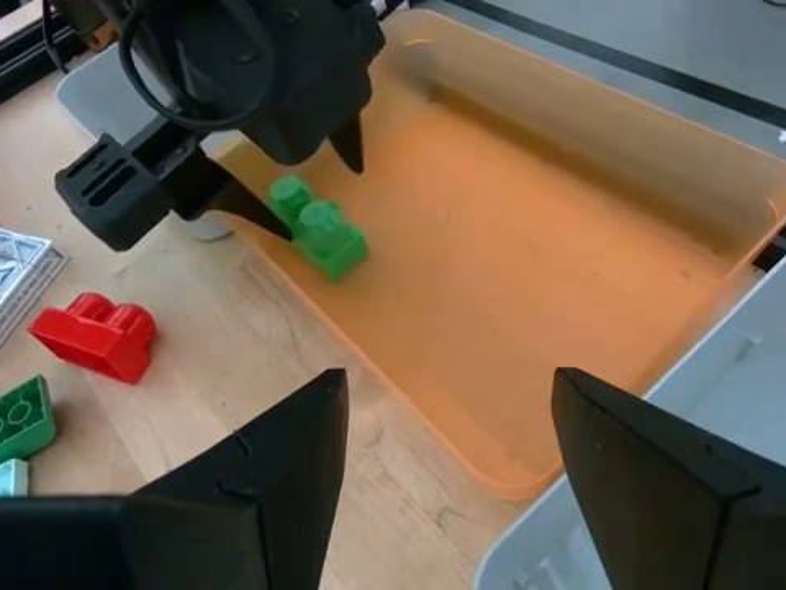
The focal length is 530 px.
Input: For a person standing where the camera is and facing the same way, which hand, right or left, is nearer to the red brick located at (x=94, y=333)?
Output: left
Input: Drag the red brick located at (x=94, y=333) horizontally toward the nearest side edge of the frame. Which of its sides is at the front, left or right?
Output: left
